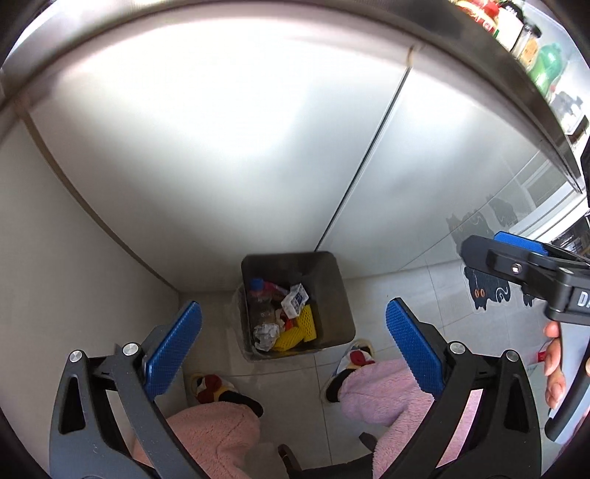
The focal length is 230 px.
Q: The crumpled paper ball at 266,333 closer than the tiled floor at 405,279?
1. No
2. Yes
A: 2
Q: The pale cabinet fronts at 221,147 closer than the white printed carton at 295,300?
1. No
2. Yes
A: 2
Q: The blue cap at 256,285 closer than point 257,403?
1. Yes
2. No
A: 1
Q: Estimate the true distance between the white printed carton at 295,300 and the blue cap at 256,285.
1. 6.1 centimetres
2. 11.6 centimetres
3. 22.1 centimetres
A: 2
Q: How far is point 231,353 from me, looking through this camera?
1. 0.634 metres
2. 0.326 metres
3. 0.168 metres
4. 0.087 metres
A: 1
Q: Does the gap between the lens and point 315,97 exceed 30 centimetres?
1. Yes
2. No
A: 2
